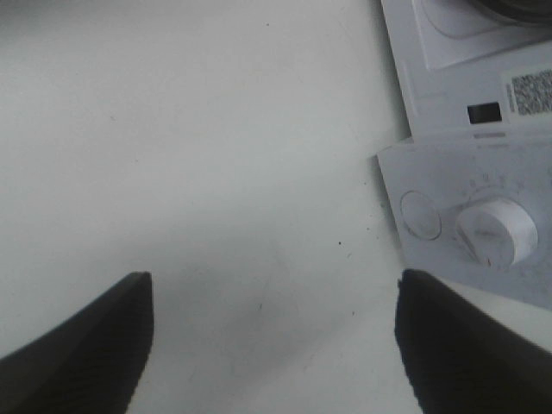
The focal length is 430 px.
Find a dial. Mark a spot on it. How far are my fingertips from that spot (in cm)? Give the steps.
Where the fingertips would meet: pixel (276, 301), depth ≈ 12.0 cm
Dial: pixel (496, 233), depth ≈ 22.1 cm
Ahead = object depth - fingertip depth = 22.1 - 12.0 = 10.1 cm
Right of the fingertips ≈ 11.2 cm
Down from the fingertips ≈ -0.9 cm
Distance = √(ahead² + right² + down²) = √(10.1² + 11.2² + (-0.9)²) = 15.1 cm
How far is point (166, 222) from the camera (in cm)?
26.6
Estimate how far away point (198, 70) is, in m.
0.270
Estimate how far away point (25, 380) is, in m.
0.068
